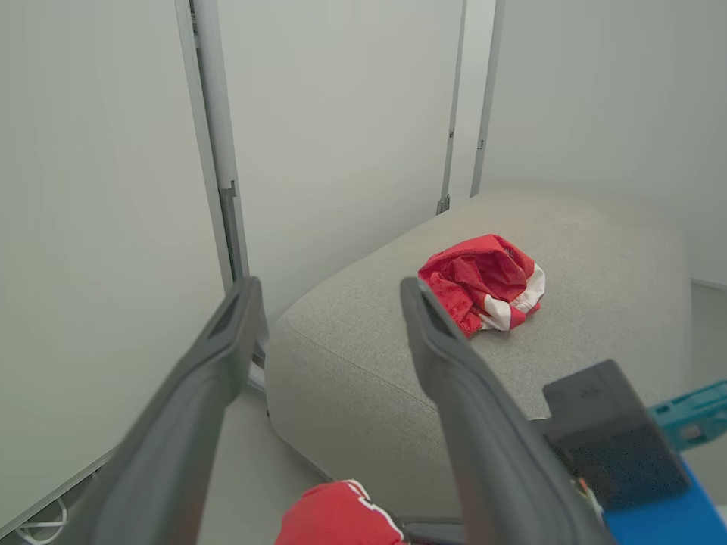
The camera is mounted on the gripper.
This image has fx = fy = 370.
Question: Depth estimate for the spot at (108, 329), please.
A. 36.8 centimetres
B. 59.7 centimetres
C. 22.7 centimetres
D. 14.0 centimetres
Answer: B

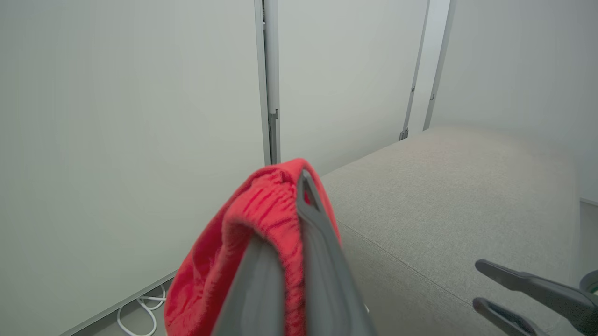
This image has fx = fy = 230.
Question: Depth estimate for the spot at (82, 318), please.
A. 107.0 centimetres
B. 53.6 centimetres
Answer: B

